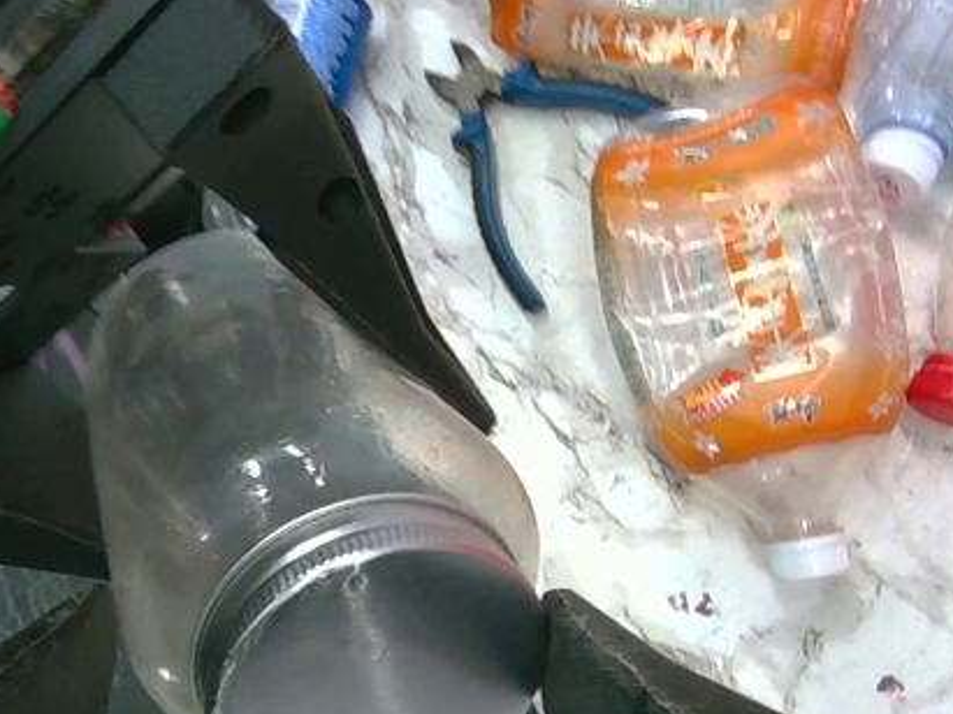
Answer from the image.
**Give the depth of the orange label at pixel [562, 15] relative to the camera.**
Roughly 43 centimeters.

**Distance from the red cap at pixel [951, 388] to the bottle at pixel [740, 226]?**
Roughly 10 centimeters.

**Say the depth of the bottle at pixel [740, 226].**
Roughly 36 centimeters.

